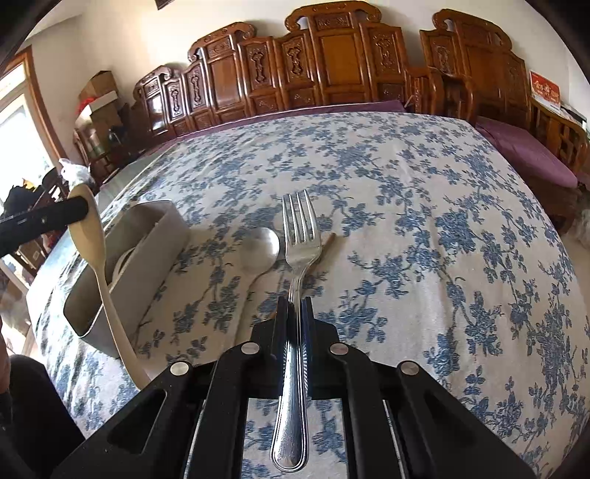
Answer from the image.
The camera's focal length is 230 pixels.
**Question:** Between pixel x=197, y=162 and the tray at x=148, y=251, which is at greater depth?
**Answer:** pixel x=197, y=162

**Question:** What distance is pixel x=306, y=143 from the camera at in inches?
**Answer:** 16.2

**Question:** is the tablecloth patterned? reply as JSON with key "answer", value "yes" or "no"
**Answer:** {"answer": "yes"}

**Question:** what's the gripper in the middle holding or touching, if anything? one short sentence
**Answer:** It's holding a metal fork by the handle.

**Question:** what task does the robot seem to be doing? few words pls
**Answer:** sorting cutlery into a container

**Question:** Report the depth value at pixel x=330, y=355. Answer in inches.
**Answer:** 3.0

